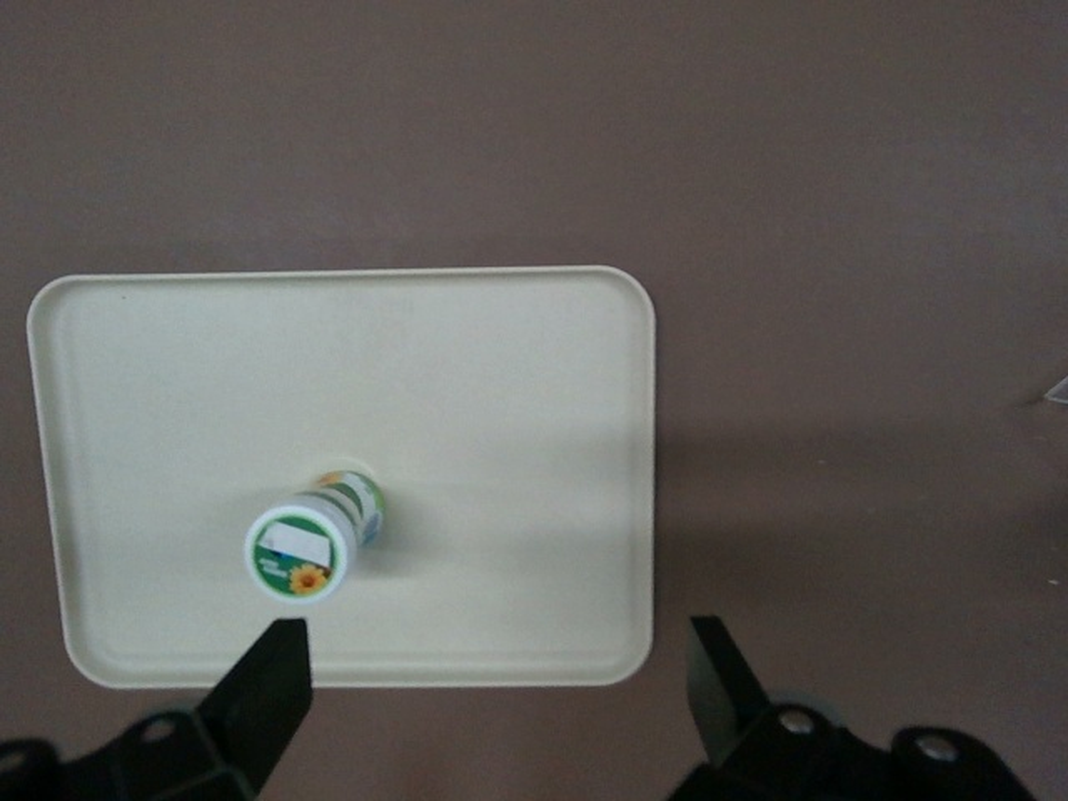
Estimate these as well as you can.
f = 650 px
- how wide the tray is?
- About 10.7 in.
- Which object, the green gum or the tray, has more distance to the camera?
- The tray.
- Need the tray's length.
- About 15.4 in.
